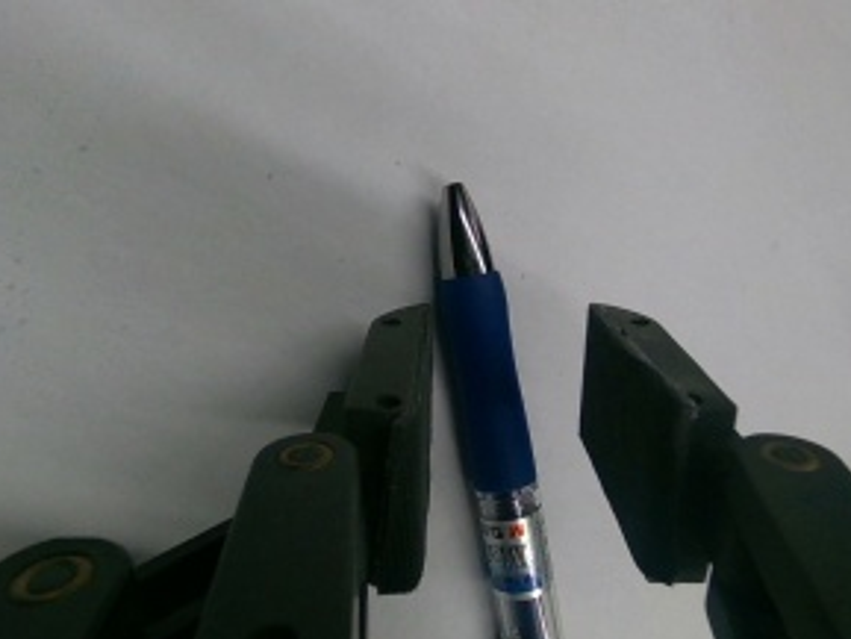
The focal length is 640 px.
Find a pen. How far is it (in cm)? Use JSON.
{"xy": [472, 304], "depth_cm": 11.4}
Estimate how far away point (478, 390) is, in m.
0.116
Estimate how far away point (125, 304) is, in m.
0.091
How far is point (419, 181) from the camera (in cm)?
11.8
